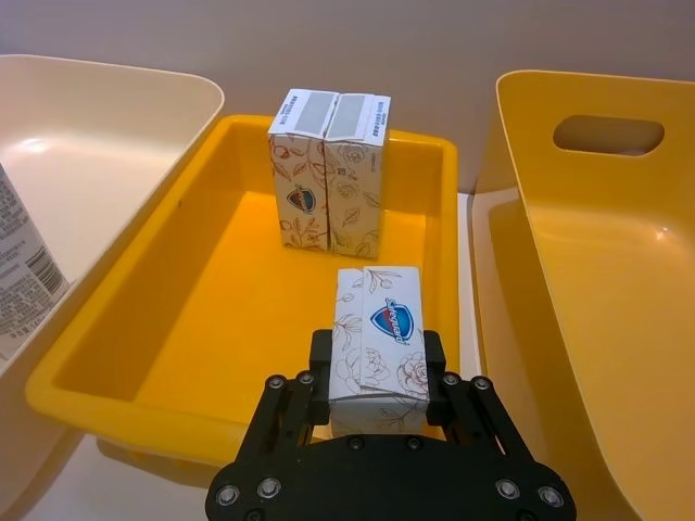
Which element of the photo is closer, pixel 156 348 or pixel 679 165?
pixel 156 348

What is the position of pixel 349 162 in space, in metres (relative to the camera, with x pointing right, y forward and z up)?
(0.000, 0.258, 0.059)

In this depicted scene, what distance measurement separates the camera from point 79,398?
17.0 cm

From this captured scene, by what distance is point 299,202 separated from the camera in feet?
0.96

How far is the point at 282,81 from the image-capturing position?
1.163ft

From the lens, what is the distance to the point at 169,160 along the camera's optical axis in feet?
1.31

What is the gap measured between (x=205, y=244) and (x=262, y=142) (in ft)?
0.30

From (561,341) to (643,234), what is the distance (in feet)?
0.92

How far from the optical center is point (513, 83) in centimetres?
29.6

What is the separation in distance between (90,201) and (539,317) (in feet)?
1.19

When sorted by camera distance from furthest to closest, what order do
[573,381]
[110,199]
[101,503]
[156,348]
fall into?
[110,199], [156,348], [101,503], [573,381]

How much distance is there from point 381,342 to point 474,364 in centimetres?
13.7

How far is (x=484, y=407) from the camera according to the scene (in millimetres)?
141

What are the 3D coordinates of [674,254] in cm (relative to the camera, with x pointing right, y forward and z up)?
(26.5, 34.4, 0.5)

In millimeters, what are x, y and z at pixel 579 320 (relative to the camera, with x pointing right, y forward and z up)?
(163, 300, -43)

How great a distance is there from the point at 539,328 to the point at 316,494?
0.348 ft

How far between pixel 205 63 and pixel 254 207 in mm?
128

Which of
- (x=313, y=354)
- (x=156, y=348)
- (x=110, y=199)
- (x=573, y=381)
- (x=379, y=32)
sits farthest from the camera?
(x=110, y=199)

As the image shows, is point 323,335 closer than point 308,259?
Yes

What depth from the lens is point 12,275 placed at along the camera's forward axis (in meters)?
0.21

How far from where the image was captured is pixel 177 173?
0.27m

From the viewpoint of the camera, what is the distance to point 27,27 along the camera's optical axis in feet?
1.19

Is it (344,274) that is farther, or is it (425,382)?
(344,274)
